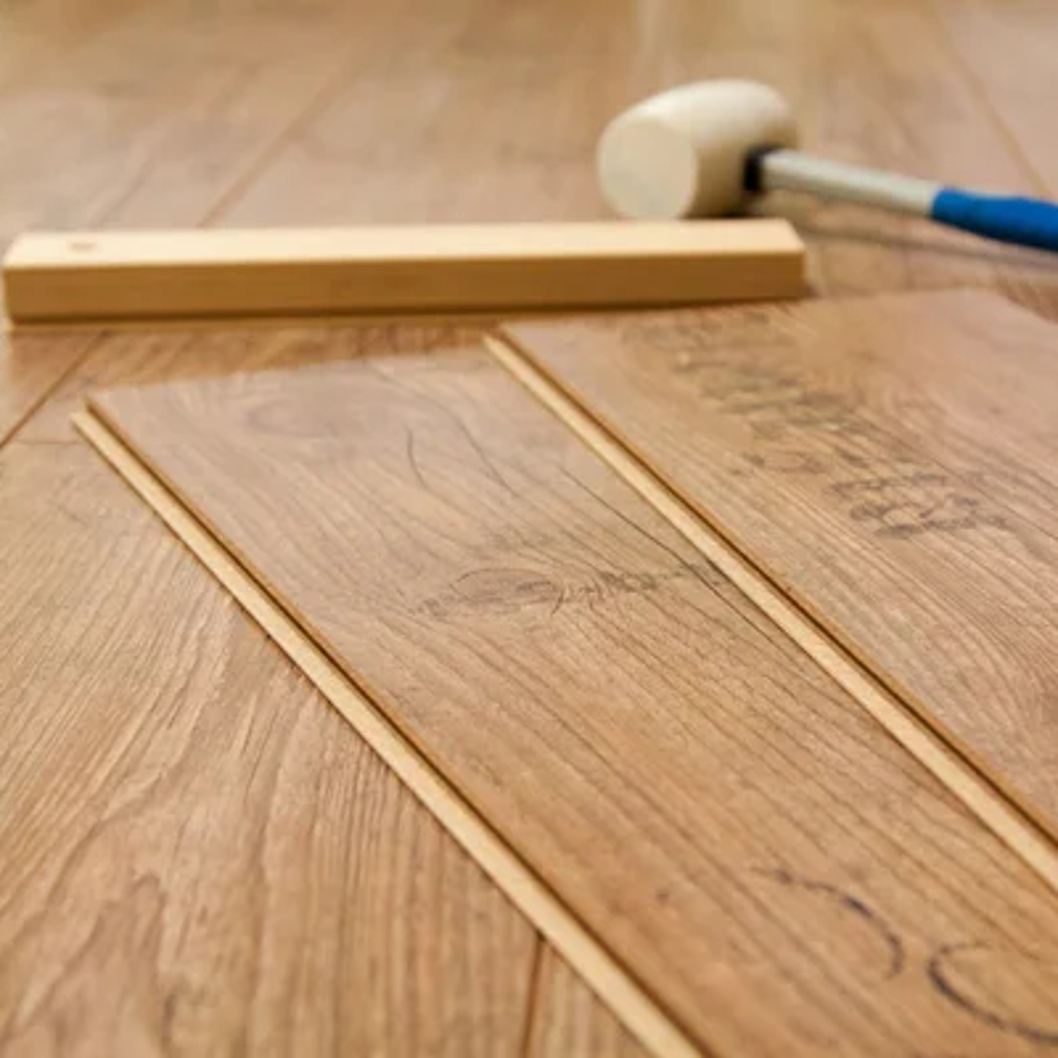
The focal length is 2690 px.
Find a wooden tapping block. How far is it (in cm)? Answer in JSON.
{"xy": [400, 268], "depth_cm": 119.1}
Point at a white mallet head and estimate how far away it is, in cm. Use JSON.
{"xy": [689, 149], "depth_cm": 128.6}
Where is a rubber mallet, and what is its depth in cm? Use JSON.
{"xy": [757, 160], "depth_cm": 132.1}
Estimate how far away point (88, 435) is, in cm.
107.2
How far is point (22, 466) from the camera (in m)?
1.05
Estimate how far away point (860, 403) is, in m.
1.08
